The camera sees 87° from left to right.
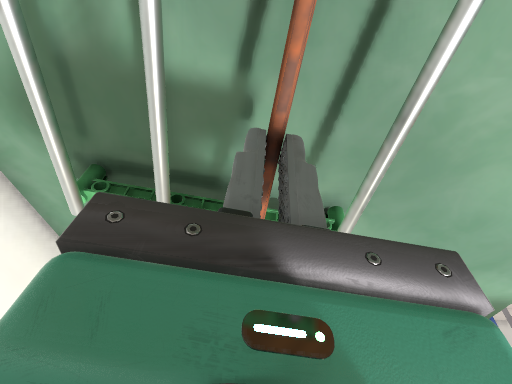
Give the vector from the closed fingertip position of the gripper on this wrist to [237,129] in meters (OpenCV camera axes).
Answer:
(-0.025, -0.024, 0.063)

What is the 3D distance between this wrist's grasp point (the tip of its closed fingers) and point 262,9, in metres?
0.084

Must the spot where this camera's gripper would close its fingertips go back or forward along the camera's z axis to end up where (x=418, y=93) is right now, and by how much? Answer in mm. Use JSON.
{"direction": "back", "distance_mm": 23}

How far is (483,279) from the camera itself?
0.353 metres

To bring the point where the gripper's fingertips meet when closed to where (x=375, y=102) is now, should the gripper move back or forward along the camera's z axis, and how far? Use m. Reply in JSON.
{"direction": "forward", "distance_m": 0.037}

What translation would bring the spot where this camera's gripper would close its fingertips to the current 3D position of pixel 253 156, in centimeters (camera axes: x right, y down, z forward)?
(-1.1, 1.1, -3.3)

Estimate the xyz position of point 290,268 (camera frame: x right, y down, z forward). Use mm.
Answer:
(9, 19, 69)

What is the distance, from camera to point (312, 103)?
0.204 metres

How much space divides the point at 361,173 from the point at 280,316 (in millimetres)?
215

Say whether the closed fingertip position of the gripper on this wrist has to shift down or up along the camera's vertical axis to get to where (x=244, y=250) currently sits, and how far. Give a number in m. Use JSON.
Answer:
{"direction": "down", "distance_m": 0.043}

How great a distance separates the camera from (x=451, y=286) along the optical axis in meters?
0.073

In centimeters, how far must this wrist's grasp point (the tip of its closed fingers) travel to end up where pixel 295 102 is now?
6.1

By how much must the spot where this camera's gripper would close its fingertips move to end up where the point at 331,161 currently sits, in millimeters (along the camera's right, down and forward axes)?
(57, 0, 78)

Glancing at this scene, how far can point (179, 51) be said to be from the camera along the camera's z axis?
18.6 centimetres

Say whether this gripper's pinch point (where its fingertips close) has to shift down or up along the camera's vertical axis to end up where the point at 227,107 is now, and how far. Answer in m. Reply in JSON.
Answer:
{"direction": "up", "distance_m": 0.038}

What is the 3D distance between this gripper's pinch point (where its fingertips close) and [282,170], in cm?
2.4

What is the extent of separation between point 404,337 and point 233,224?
48 mm

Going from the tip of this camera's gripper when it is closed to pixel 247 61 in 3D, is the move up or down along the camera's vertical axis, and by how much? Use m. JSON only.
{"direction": "up", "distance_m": 0.062}

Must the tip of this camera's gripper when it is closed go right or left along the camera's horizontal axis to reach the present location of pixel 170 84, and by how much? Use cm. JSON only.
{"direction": "left", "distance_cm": 7.4}
